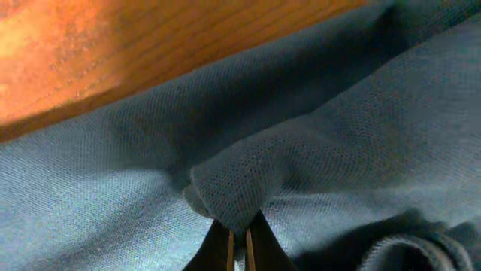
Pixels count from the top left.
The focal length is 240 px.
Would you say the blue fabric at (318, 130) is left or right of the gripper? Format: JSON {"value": "right"}
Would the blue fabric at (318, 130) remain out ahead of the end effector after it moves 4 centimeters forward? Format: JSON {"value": false}
